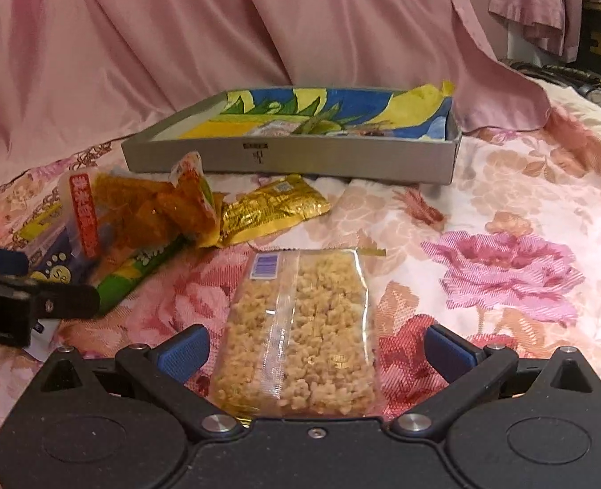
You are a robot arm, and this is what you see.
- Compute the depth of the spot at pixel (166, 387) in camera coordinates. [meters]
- ~0.068 m.
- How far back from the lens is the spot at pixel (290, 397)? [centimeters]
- ~12.5 cm.
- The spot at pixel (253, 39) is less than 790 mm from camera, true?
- Yes.
